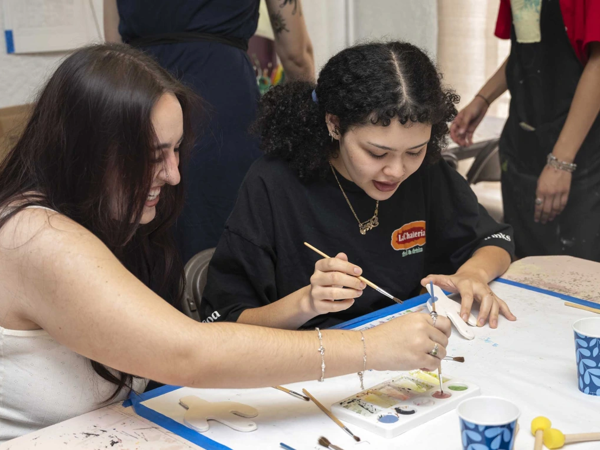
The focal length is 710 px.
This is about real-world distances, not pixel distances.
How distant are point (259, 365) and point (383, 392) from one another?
0.74 feet

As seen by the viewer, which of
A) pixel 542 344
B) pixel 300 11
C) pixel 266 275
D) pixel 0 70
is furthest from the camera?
pixel 0 70

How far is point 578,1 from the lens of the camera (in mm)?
2168

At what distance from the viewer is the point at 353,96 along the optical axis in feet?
5.03

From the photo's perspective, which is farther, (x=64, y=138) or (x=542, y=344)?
(x=542, y=344)

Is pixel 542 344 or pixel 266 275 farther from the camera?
pixel 266 275

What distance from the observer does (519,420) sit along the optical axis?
3.47 ft

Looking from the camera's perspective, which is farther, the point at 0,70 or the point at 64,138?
the point at 0,70

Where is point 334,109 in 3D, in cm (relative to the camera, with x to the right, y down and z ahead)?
(8, -26, 158)

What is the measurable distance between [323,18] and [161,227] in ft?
7.39

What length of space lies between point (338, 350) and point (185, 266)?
729mm

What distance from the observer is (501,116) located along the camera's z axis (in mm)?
3867

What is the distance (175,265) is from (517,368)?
2.29 ft

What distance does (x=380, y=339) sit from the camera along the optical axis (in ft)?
3.70

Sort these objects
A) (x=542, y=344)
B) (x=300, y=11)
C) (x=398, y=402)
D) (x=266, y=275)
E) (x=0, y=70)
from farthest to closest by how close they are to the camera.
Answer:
1. (x=0, y=70)
2. (x=300, y=11)
3. (x=266, y=275)
4. (x=542, y=344)
5. (x=398, y=402)

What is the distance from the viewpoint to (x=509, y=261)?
69.1 inches

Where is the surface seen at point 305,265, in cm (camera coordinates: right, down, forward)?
(1, 10, 167)

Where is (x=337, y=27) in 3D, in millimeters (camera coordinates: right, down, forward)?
(180, -942, 3368)

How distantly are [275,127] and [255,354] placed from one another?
775 mm

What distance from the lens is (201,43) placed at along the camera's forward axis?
6.89ft

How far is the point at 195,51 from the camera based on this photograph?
6.88ft

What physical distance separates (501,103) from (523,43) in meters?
1.44

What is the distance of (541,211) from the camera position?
2.49 m
